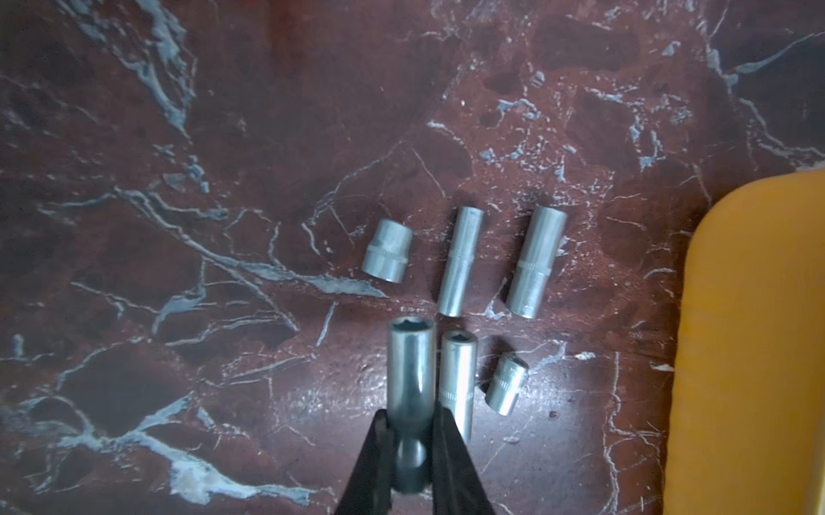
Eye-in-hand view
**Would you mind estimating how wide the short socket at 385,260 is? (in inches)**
0.7 in.

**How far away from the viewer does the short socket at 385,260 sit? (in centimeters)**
11.8 cm.

